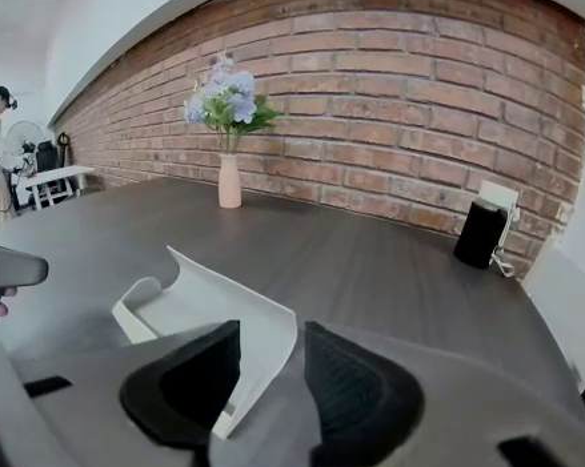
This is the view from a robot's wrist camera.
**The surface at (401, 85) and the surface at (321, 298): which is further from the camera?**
the surface at (401, 85)

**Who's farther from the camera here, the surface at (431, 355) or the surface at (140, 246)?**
the surface at (140, 246)

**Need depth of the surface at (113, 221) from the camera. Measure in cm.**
35.0 centimetres

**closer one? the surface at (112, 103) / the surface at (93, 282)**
the surface at (93, 282)

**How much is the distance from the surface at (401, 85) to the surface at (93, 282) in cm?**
68.6 centimetres

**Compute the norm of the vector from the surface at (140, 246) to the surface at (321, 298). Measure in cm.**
29.7 centimetres

